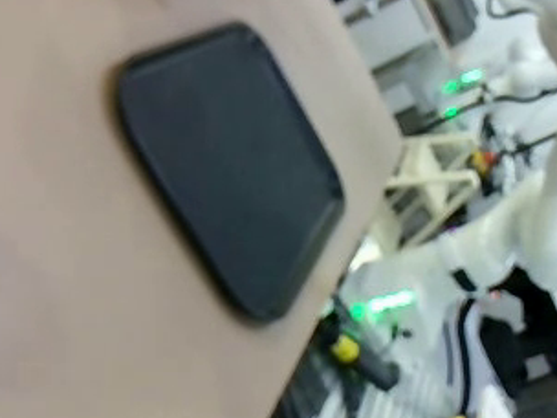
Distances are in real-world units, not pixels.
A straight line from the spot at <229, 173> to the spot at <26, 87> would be 24.4 cm long.
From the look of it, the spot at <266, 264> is 63.9 cm from the camera.
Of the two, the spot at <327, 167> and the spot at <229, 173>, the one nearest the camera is the spot at <229, 173>.
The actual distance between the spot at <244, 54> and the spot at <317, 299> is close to 29.6 cm.
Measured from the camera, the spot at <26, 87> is 44.7 cm away.
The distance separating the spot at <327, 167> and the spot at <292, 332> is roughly 27.4 cm.
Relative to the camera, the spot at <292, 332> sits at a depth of 63.5 cm.
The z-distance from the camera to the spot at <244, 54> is 76.8 cm.
